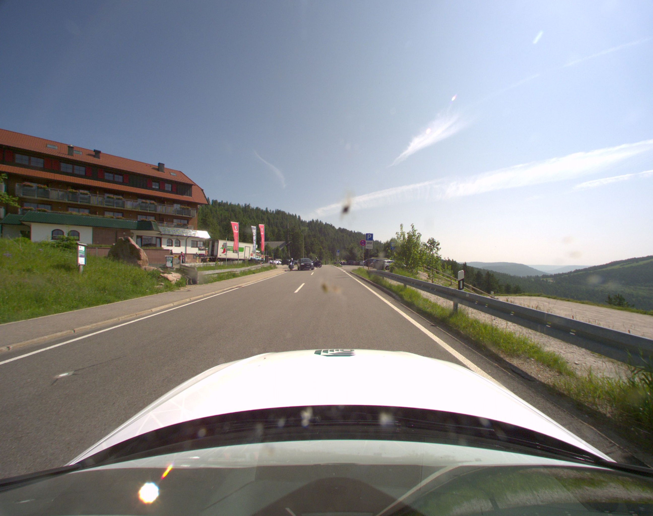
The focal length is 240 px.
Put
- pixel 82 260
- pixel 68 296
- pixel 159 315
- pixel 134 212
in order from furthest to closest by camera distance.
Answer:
pixel 134 212 > pixel 82 260 > pixel 68 296 > pixel 159 315

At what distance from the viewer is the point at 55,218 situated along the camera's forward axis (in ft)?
92.3

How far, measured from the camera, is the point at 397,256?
77.7ft

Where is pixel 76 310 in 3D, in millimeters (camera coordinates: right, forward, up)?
(-7392, 7103, -1545)

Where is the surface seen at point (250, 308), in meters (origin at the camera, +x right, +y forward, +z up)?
(-2.50, 7.56, -1.59)

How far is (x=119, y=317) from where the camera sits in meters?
6.44

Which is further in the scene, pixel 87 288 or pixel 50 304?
pixel 87 288

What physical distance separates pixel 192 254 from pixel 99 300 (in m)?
39.8

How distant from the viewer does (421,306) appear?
730cm

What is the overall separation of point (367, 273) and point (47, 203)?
43248 millimetres

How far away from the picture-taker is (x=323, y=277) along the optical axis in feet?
65.2

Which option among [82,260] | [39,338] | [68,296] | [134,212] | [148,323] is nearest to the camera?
[39,338]

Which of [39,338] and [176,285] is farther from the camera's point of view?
[176,285]

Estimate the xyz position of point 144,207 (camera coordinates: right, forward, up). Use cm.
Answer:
(-3277, 4292, 849)

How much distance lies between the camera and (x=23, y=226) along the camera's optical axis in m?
29.5

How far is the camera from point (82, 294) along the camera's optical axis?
26.2 ft

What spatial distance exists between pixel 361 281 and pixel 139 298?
11.1m

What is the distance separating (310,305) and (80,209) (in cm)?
4470

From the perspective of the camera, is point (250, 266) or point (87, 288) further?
point (250, 266)

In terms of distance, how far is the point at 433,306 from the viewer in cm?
712

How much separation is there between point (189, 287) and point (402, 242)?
17522 millimetres

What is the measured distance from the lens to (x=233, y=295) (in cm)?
1071

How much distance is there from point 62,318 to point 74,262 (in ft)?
22.5
